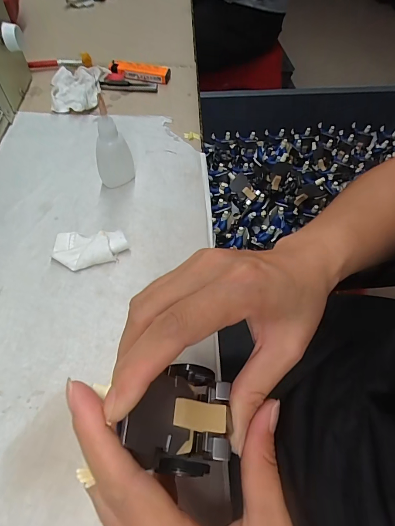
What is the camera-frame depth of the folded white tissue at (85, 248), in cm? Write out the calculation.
Edge pixels: (52, 251), (128, 249)
Real size across the view ≈ 6.5 cm
Size in the image = √((128 - 52)² + (251 - 249)²) = 76 px
Focal length ≈ 320 px
Depth = focal length × real size / size in the image = 320 × 6.5 / 76 = 27.4 cm
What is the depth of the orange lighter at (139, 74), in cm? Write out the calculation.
Edge pixels: (109, 67), (170, 76)
Real size across the view ≈ 8.2 cm
Size in the image = √((170 - 109)² + (76 - 67)²) = 62 px
Depth = focal length × real size / size in the image = 320 × 8.2 / 62 = 42.3 cm
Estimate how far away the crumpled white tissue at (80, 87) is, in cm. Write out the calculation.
Edge pixels: (51, 110), (109, 70)
Real size across the view ≈ 8.6 cm
Size in the image = √((109 - 51)² + (110 - 70)²) = 70 px
Depth = focal length × real size / size in the image = 320 × 8.6 / 70 = 39.3 cm
